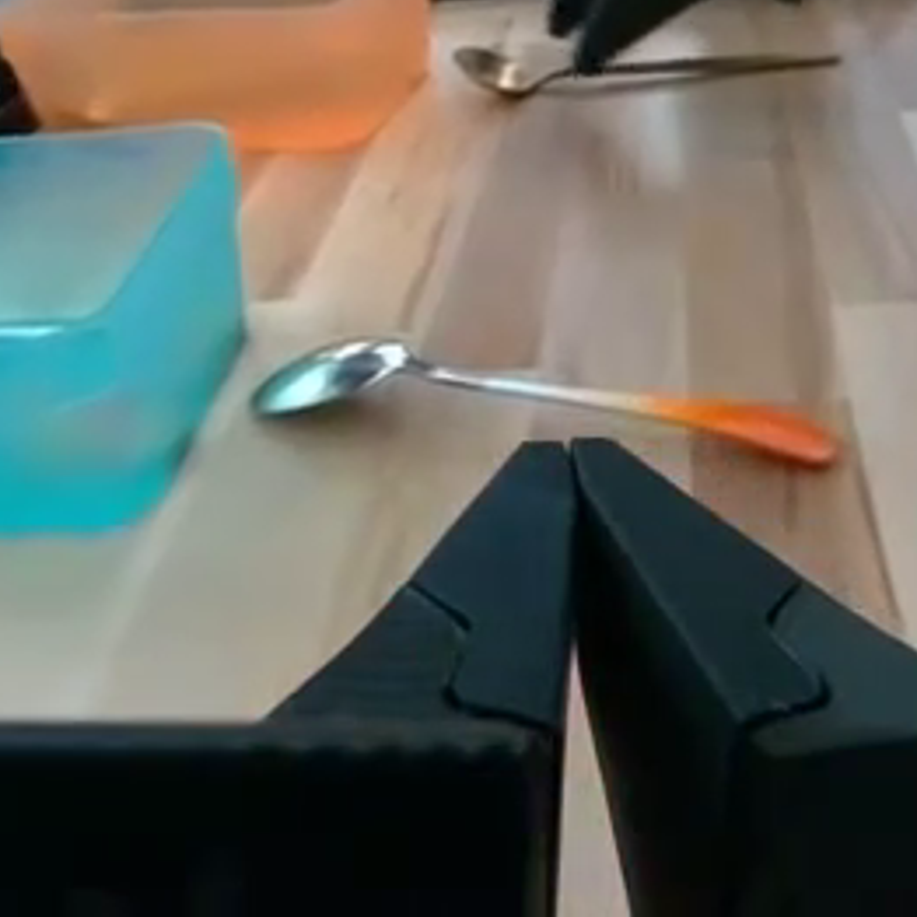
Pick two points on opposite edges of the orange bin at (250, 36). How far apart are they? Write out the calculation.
Physical size ~ 19.2 cm
Edge pixels: (7, 58), (430, 35)
Apparent size = sqrt((430 - 7)**2 + (58 - 35)**2) = 424 px
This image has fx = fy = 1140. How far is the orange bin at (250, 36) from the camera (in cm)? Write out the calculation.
Distance from the camera = focal length * physical size / apparent size = 1140 * 19.2 / 424 = 51.6 cm
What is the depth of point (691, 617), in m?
0.07
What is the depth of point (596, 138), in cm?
47.4
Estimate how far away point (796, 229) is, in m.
0.39
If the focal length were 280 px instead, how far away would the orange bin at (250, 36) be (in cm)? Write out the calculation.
Distance from the camera = focal length * physical size / apparent size = 280 * 19.2 / 424 = 12.7 cm
